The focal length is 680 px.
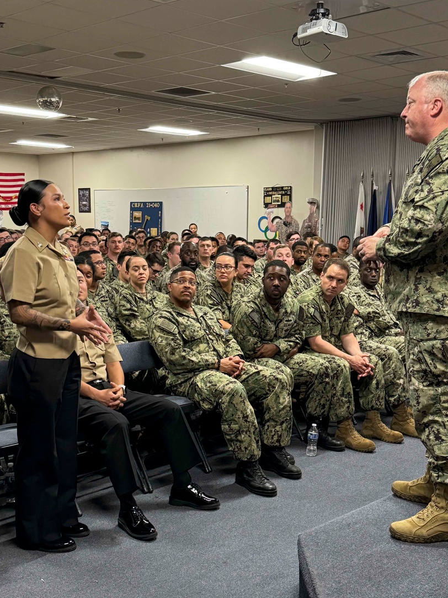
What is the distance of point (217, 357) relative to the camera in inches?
162

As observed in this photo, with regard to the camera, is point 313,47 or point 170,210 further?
point 170,210

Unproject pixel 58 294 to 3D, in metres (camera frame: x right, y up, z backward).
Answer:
(-0.69, 0.02, -2.85)

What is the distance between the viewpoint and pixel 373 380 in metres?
4.72

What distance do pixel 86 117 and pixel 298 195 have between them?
4.18 metres

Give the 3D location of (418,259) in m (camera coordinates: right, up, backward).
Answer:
(0.65, 0.13, -2.29)

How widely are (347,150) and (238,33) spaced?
5813 millimetres

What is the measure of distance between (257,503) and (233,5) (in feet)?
13.1

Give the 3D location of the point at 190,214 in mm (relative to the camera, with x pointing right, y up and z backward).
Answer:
(-728, 1838, -14892)

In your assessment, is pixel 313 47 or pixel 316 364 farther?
pixel 313 47

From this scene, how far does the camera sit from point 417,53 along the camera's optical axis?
7025 millimetres

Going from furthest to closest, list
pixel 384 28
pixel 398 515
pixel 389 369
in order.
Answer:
pixel 384 28 > pixel 389 369 > pixel 398 515

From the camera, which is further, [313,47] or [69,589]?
[313,47]

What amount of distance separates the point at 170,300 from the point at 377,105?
7.10 m

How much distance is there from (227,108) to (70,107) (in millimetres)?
2355

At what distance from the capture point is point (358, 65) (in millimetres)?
7525

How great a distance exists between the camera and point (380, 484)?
3798 millimetres

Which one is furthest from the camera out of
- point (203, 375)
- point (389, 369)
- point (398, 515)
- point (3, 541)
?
point (389, 369)

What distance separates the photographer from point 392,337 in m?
5.46

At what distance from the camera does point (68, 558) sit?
2869 mm

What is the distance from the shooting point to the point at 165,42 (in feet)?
21.9

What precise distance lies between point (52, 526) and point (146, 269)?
262 centimetres

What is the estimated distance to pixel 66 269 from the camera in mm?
2937
